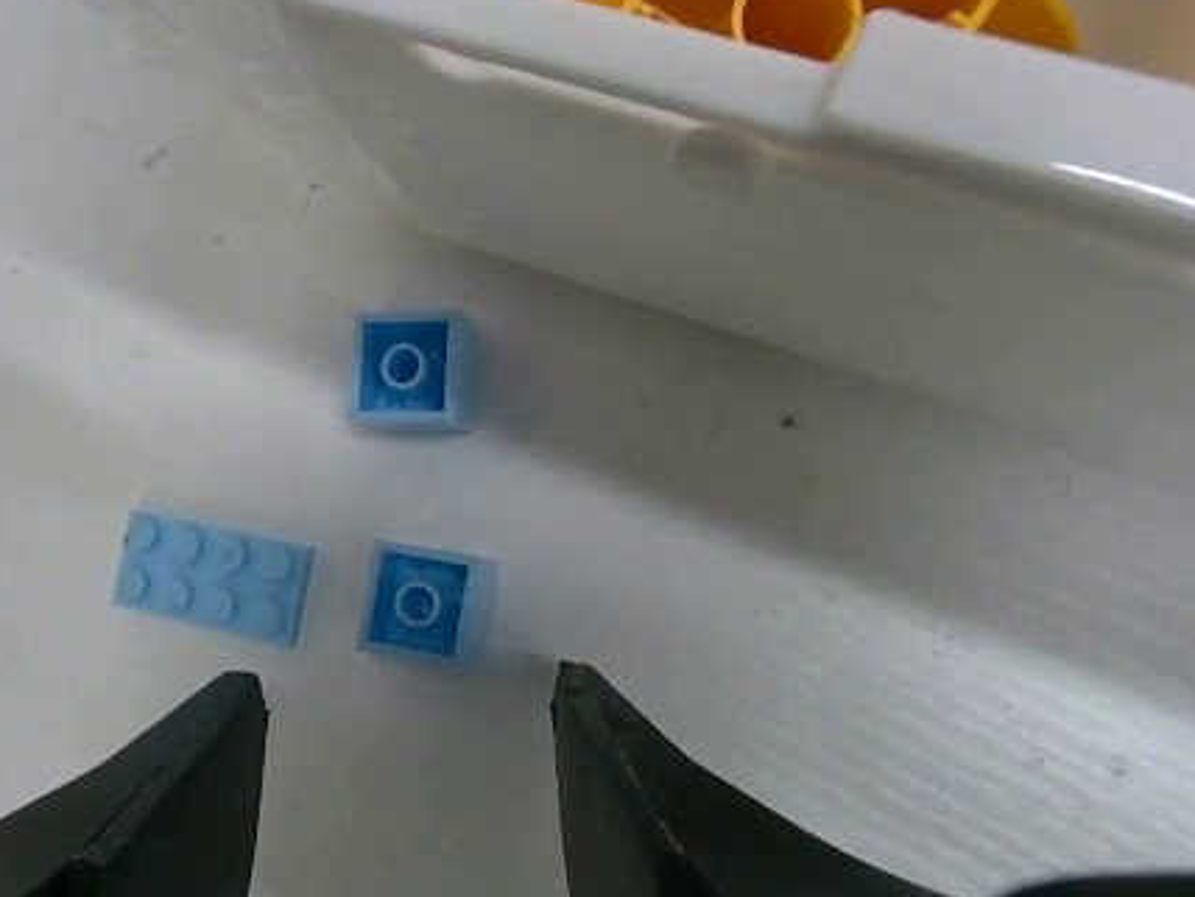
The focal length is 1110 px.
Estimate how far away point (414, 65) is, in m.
0.078
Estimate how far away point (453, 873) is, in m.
0.160
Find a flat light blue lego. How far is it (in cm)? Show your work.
Pixel: (221, 574)
Endpoints: (201, 627), (224, 526)
Size in the image = sqrt((224 - 201)^2 + (627 - 526)^2) = 104 px
Physical size ≈ 1.6 cm
Distance = focal length * physical size / size in the image = 1110 * 1.6 / 104 = 17.1 cm
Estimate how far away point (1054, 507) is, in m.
0.140
